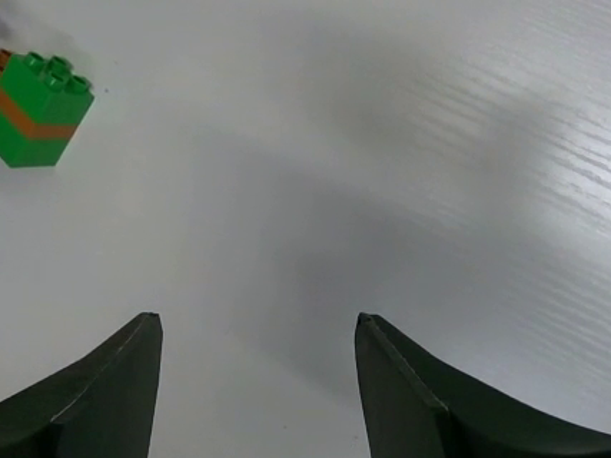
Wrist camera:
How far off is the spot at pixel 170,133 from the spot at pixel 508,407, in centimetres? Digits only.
22.7
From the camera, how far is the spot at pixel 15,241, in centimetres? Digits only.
32.1
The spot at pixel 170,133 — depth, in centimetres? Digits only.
27.8
